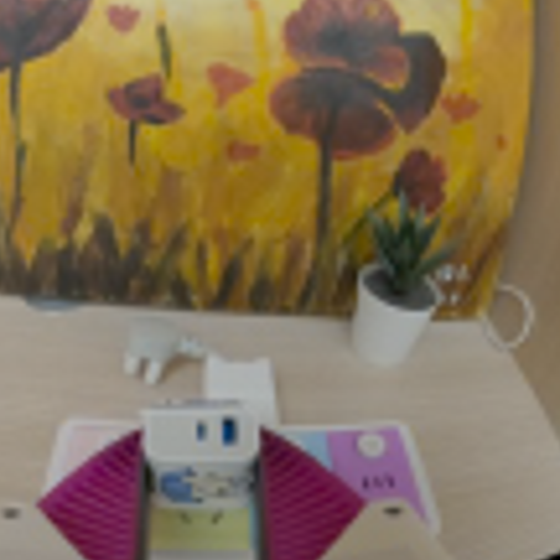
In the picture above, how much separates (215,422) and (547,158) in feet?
1.143

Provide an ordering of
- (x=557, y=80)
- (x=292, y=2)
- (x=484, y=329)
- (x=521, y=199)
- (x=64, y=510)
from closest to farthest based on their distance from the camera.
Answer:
(x=64, y=510) < (x=292, y=2) < (x=557, y=80) < (x=521, y=199) < (x=484, y=329)

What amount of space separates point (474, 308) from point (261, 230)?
0.216 m

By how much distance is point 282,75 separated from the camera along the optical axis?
0.292 meters

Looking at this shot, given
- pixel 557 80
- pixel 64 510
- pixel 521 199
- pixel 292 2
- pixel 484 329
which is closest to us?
pixel 64 510

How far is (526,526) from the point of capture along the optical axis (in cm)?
23.7

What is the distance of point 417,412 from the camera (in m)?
0.314

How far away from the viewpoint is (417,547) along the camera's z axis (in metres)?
0.088

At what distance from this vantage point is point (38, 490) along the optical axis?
0.216 m

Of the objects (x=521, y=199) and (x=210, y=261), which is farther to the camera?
(x=521, y=199)

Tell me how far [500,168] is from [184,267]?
27.5cm

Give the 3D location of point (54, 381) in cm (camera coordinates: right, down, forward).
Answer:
(-15.4, 7.3, 28.3)

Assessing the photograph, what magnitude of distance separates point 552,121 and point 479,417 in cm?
24.4

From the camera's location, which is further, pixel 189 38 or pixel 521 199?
pixel 521 199

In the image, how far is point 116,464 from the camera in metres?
0.122

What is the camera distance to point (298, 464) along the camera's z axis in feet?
0.436

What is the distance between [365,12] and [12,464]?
1.249ft

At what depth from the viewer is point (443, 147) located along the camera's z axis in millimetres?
329

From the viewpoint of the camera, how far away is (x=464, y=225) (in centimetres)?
35.9

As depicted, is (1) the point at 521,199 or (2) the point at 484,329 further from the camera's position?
(2) the point at 484,329

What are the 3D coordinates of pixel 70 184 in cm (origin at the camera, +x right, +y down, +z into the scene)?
(-15.3, -7.1, 30.3)

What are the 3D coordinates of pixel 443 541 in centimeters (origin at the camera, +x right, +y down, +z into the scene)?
(10.8, 15.8, 22.9)

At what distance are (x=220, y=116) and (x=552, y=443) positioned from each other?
0.361m
